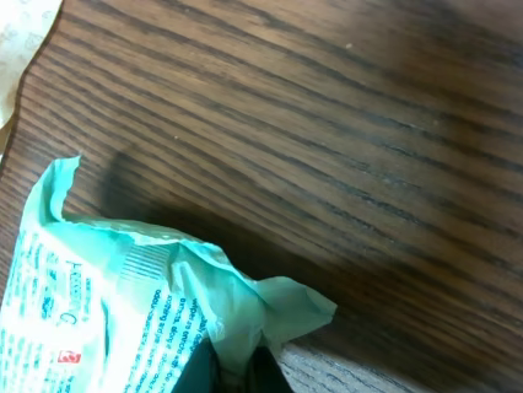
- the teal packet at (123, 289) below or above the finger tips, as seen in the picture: above
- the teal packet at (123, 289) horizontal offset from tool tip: 2.7 centimetres to the left
